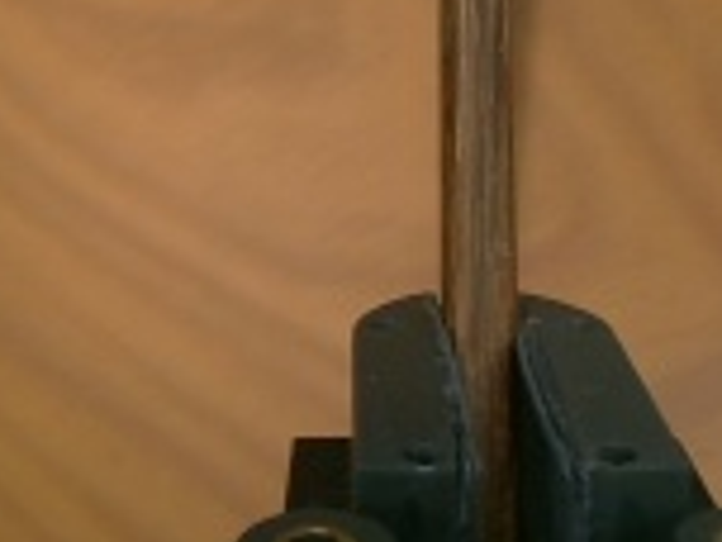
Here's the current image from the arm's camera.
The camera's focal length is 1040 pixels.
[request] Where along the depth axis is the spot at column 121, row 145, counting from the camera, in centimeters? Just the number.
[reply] 18.6
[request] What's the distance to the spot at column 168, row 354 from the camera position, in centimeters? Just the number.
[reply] 17.3
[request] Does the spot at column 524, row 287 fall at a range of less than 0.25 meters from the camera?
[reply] yes
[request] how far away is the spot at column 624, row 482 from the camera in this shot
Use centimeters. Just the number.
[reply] 7.6
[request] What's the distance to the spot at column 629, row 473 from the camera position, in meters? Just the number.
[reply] 0.076
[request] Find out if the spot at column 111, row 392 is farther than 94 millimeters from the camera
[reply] yes
